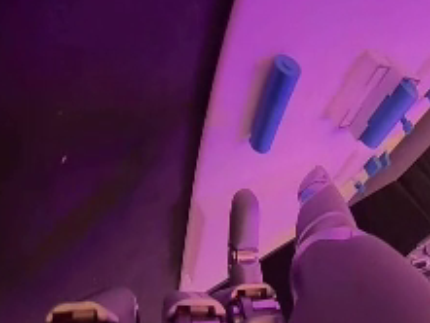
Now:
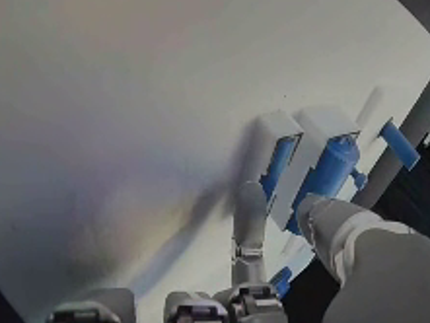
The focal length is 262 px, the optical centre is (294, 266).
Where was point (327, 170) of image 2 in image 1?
[396, 101]
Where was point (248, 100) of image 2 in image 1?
[366, 35]
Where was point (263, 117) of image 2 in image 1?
[369, 50]
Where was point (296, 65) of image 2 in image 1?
[393, 23]
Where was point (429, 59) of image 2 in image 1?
out of view
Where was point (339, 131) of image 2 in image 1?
[406, 74]
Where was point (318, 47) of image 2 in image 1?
[406, 16]
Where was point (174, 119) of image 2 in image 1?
[334, 29]
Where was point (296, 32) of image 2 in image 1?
[399, 4]
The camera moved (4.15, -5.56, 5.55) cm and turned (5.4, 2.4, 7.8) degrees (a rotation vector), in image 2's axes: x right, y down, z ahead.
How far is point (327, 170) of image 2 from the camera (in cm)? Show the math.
Same point in image 1: (396, 101)
Lens distortion: too large to triangulate
Depth ≈ 13.5 cm
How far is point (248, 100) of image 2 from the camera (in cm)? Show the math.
Same point in image 1: (366, 35)
Lens distortion: too large to triangulate
Depth ≈ 9.2 cm
